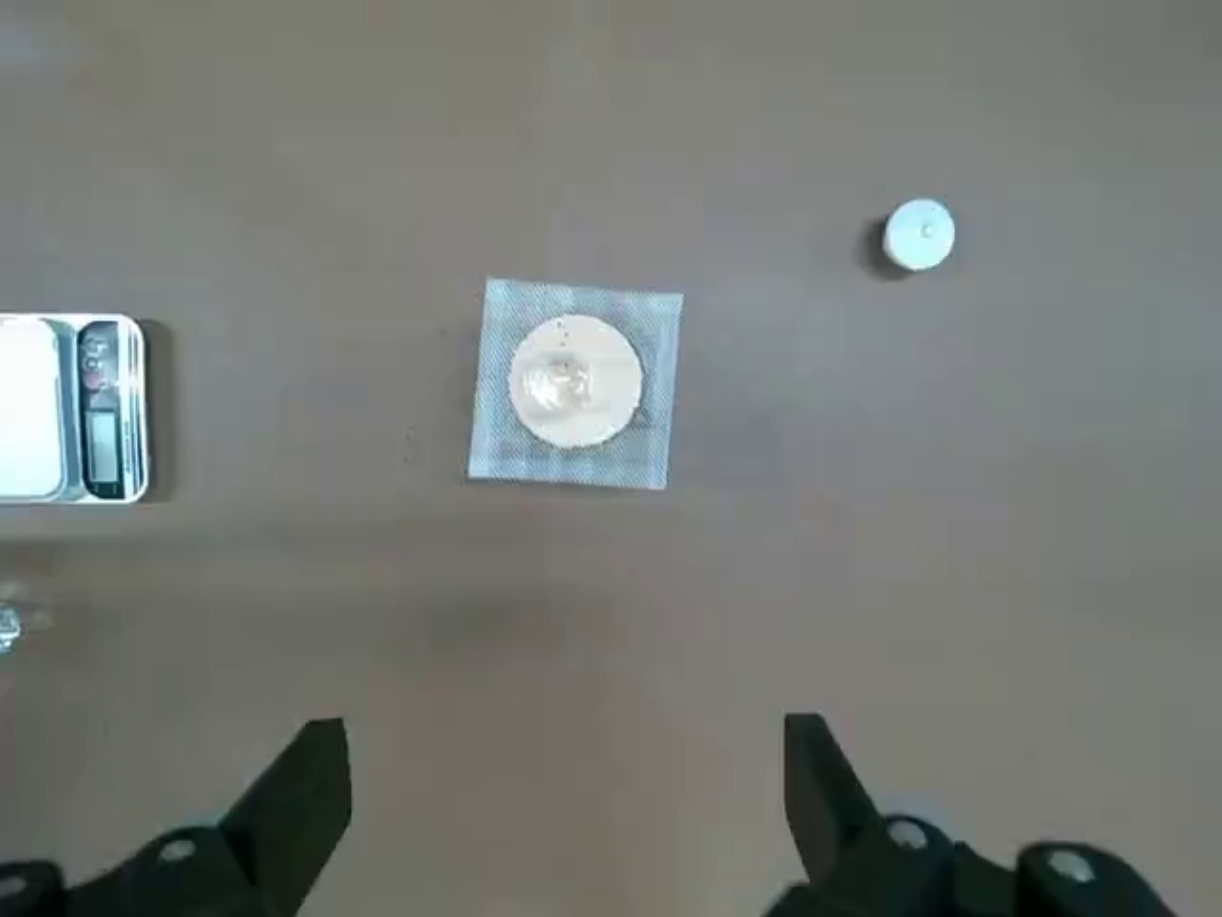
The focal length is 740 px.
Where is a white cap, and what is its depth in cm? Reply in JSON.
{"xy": [919, 239], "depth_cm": 54.9}
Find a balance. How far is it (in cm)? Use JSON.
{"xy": [73, 411], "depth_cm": 57.0}
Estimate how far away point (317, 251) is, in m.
0.588
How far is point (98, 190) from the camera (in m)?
0.585
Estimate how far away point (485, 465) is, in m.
0.472
